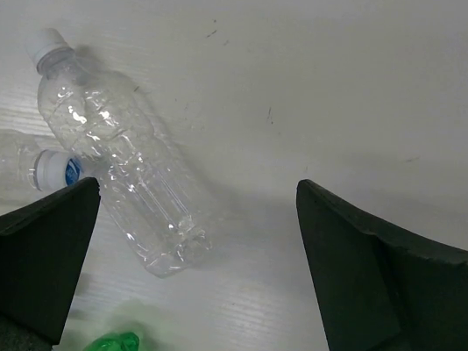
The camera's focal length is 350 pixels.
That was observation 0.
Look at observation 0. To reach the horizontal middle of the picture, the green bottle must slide right.
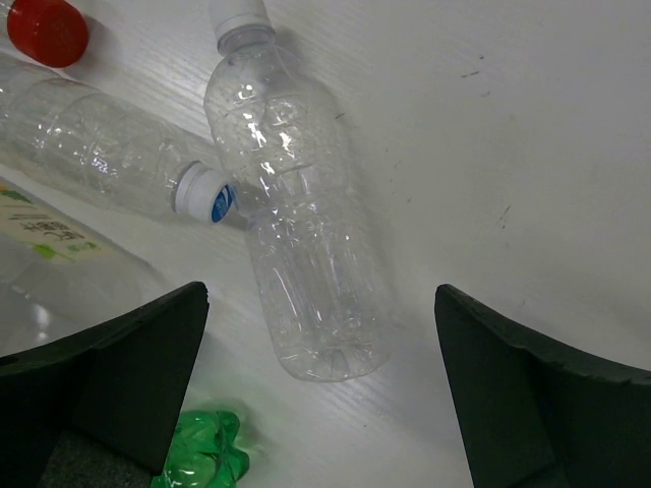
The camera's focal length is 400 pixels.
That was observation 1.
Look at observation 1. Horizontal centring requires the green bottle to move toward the right.
